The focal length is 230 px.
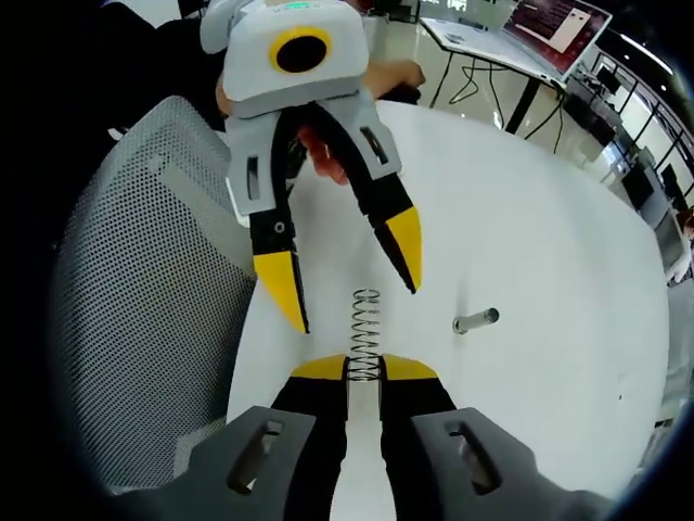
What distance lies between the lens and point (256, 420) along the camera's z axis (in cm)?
5.0

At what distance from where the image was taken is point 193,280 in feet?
0.56

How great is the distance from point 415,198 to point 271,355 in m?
0.22

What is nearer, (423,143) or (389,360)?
(389,360)

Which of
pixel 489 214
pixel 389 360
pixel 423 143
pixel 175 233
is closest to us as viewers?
pixel 389 360

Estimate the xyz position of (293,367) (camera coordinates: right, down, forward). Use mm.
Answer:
(-55, 96, 179)

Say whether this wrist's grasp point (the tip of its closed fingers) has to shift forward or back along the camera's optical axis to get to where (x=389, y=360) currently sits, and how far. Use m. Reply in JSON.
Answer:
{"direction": "back", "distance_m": 0.022}

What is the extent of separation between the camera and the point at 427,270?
216 millimetres

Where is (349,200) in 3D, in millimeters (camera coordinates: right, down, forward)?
(-7, -63, 250)

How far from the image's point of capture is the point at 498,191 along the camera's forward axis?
0.26m

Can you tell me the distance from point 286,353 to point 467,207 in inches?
9.85

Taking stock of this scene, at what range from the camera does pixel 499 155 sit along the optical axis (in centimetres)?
29.5

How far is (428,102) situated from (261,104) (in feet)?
4.84

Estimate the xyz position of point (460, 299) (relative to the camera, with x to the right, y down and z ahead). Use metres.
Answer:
(0.101, 0.041, 0.204)

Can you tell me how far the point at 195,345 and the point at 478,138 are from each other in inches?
18.89

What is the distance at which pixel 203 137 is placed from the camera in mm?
148

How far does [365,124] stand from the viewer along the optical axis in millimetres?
119

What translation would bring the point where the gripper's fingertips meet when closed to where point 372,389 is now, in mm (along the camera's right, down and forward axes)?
(10, 50, 46)

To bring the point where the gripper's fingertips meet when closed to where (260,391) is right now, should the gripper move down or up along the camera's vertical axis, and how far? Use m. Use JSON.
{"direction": "down", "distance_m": 0.059}

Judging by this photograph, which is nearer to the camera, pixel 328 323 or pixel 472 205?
pixel 328 323

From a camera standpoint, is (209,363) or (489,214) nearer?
(209,363)

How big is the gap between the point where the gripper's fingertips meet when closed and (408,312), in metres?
0.09

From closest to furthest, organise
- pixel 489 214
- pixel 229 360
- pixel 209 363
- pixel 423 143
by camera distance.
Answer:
pixel 209 363 → pixel 229 360 → pixel 489 214 → pixel 423 143

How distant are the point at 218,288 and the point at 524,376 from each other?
32.5cm

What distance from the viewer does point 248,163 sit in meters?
0.11

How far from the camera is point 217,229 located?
0.19m

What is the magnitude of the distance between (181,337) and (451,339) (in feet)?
0.81
